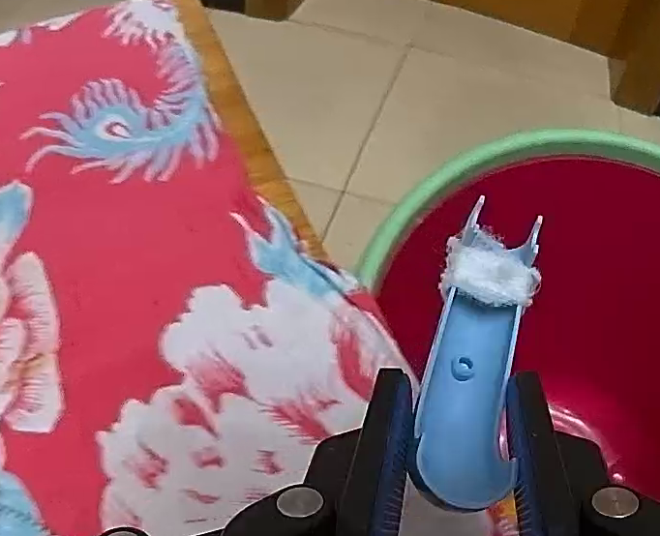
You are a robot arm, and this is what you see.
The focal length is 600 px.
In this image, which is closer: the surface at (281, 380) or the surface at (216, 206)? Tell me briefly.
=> The surface at (281, 380), by the look of it.
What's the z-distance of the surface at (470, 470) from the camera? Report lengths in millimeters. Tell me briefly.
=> Roughly 111 mm.
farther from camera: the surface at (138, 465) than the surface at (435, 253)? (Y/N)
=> N.
